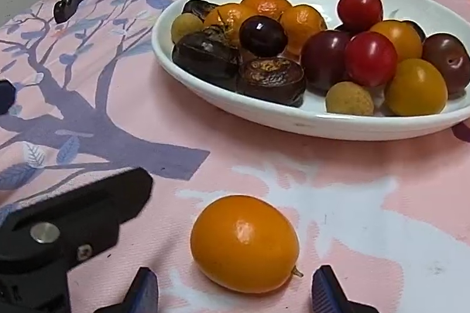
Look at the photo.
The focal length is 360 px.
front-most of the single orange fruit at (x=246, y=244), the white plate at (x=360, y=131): The single orange fruit.
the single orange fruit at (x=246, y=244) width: 4.1cm.
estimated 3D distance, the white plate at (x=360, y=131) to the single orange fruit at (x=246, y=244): 7.6cm.
